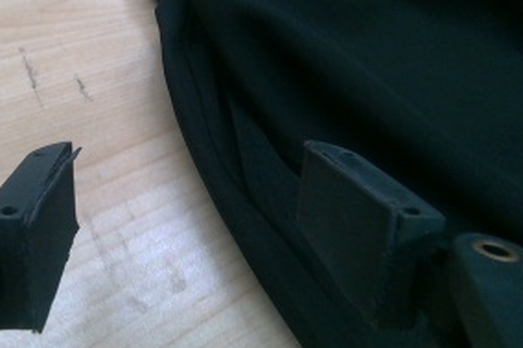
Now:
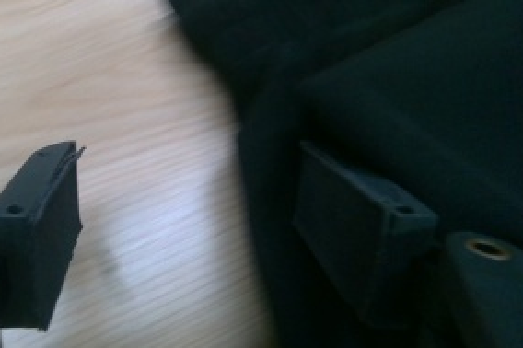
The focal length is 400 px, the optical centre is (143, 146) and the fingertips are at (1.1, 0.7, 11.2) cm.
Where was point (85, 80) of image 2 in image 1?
[73, 0]
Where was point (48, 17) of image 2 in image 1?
out of view
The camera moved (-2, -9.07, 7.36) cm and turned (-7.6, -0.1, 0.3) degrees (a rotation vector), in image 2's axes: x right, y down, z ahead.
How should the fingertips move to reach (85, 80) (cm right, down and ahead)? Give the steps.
Match in image 1: (73, 0)
Lens distortion: small
Without the rotation = (73, 0) rotated by (7.6, 0.1, -0.3) degrees = (69, -63)
Disparity in y = -63 - 80 = -143 px
Pixels from centre = -63 - 146 = -209 px
Depth = (focal length · move down - pixels from centre · move ahead) / disparity = (400 · (-9.07) - (-209) · 7.36) / (-143) = (-3628 - (-1538.24)) / (-143) = -2089.76 / (-143) = 14.6 cm
Right of the camera = (x - centre x) · depth / focal length = (85 - 143) · 14.6 / 400 = -2.1 cm
Down from the camera = (y - centre y) · depth / focal length = (80 - 146) · 14.6 / 400 = -2.4 cm
Offset = (right, down, depth) - fingertips = (-2.1, -2.4, 14.6) - (1.1, 0.7, 11.2) = (-3.2, -3.1, 3.4) cm
Would the fingertips close on that exact spot? no
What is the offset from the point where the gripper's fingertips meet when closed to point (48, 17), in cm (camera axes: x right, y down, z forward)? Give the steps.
Match in image 1: out of view, so can't triangulate
Depth ≈ 15.7 cm
Right of the camera = (x - centre x) · depth / focal length = (48 - 143) · 15.7 / 400 = -3.7 cm
Down from the camera = (y - centre y) · depth / focal length = (17 - 146) · 15.7 / 400 = -5.1 cm
Offset = (right, down, depth) - fingertips = (-3.7, -5.1, 15.7) - (1.1, 0.7, 11.2) = (-4.8, -5.8, 4.5) cm
Would the fingertips close on that exact spot? no
